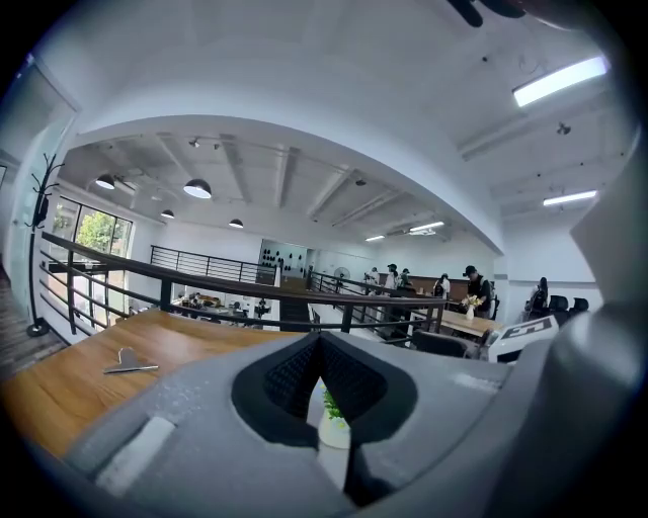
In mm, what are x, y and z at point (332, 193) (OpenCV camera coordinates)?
(328, -2191, 4983)

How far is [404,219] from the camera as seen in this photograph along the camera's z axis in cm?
545.2

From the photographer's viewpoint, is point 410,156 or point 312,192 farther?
point 312,192

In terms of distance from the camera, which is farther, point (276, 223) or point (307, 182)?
point (276, 223)

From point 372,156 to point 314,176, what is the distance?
11.436 feet

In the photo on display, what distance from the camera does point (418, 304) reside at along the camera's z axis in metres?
1.424

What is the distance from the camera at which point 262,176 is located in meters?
4.508

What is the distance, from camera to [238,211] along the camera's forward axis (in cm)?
644.2

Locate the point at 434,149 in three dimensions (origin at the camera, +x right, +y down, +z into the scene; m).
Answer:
(1.638, -1.596, 1.663)

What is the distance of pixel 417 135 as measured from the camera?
1555 millimetres

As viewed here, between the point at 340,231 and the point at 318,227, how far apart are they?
3.964 feet

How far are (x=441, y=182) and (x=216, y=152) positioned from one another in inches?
199.96

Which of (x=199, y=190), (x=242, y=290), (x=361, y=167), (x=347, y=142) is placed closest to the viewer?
(x=242, y=290)

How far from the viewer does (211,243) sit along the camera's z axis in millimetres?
6302

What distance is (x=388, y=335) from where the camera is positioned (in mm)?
2620

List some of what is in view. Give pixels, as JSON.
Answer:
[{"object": "pot", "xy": [331, 426]}]

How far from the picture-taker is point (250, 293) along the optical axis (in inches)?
37.32

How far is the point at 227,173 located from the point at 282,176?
6.399 ft
